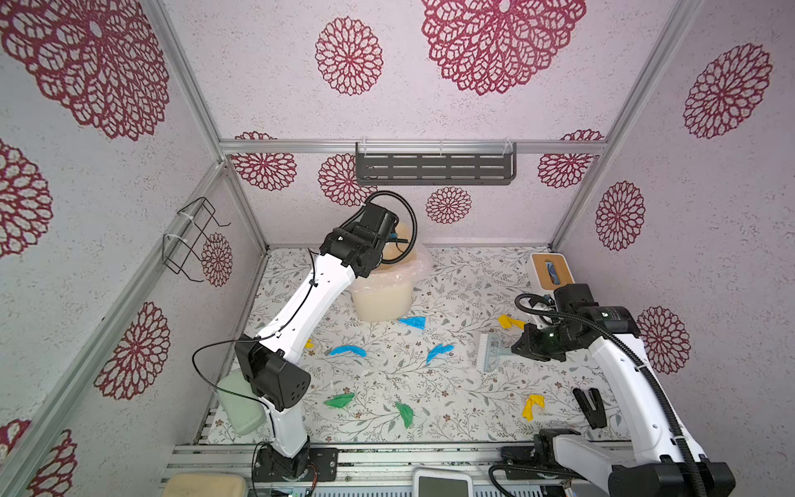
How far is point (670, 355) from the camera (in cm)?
77.0
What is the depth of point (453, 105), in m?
0.87
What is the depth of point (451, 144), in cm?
94.0
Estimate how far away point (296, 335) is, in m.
0.47
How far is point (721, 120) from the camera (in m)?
0.64
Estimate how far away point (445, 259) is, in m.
1.21
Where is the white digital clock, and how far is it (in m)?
(427, 482), 0.697 m
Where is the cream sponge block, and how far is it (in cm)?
(232, 484), 69.6 cm
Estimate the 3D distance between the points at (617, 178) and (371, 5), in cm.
82.9
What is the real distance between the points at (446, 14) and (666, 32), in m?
0.53
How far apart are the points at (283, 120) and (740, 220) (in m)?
1.10
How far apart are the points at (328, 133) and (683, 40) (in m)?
0.91
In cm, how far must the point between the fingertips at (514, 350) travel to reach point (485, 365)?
11.0
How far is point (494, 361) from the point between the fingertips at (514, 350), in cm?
19.5
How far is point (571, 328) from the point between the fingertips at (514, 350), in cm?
22.3
